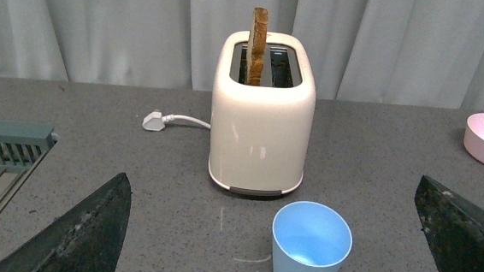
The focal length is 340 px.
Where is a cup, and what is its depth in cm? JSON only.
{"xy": [312, 234], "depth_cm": 38.2}
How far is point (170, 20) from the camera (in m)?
0.667
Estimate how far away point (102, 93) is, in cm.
70.6
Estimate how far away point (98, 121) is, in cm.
62.5
